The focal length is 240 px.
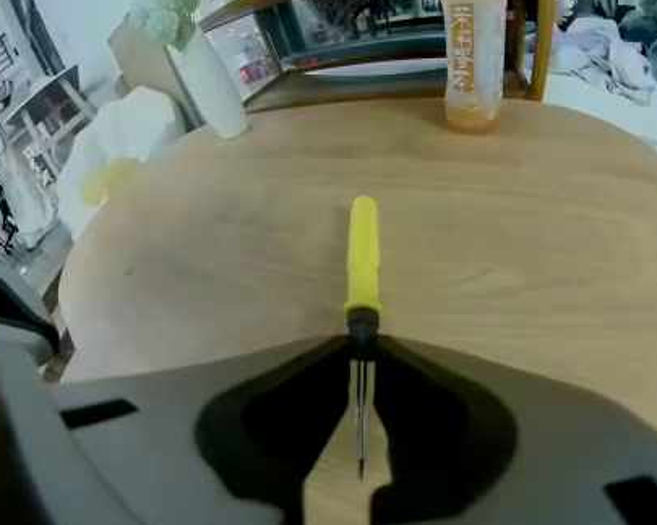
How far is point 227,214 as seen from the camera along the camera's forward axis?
275 mm

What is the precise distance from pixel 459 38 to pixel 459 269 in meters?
0.209

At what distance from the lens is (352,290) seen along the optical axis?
0.126 meters

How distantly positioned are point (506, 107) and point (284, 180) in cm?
30.8

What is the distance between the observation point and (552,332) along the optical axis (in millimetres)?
110

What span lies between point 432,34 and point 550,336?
1008 mm

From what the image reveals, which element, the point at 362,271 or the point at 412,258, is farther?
the point at 412,258

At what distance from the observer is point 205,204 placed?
0.306 meters

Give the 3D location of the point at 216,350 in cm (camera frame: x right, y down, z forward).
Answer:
(-8.5, 6.8, 18.2)

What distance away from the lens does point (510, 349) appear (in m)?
0.117

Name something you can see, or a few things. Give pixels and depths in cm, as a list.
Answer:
- orange drink bottle (469,26): 13.1 cm
- yellow handle (362,255): 13.2 cm

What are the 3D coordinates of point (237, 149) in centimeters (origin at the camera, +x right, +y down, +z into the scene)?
(-15.6, -18.1, 37.6)

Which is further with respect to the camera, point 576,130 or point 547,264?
point 576,130

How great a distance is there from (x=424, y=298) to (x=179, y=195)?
0.377 metres

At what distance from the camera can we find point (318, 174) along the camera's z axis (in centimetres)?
26.3

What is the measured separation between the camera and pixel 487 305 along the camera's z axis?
0.134 meters

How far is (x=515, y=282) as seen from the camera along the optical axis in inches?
5.25

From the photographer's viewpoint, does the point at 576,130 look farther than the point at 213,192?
No
